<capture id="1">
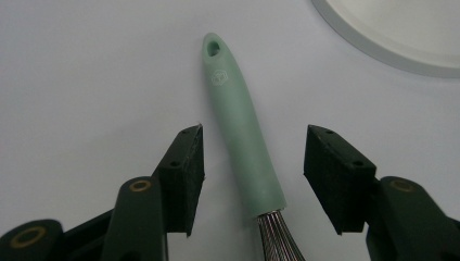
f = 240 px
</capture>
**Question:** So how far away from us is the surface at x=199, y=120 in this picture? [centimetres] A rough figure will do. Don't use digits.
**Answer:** Sixteen centimetres.

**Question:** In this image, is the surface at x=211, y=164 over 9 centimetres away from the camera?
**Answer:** Yes.

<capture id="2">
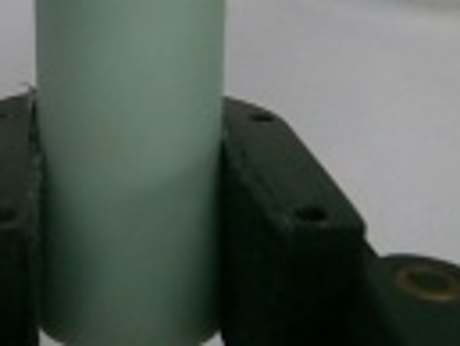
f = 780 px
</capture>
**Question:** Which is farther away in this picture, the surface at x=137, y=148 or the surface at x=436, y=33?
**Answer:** The surface at x=436, y=33.

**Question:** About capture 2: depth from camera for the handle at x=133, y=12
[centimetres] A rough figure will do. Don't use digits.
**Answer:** Eight centimetres.

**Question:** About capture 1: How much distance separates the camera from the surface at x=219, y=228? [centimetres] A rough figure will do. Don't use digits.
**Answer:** Fourteen centimetres.

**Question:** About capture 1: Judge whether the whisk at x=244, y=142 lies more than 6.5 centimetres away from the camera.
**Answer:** Yes.

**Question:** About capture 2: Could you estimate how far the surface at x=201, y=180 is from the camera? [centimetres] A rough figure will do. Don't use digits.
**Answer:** Nine centimetres.

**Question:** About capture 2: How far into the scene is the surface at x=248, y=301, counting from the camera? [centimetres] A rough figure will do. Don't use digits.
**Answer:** Nine centimetres.

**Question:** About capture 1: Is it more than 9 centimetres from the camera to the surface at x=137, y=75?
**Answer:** Yes.

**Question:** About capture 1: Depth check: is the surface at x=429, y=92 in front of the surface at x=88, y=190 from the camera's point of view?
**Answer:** No.

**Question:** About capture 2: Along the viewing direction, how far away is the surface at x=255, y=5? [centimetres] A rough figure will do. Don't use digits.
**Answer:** Twenty-five centimetres.

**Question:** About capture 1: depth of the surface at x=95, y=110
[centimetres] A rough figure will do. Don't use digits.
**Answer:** Sixteen centimetres.

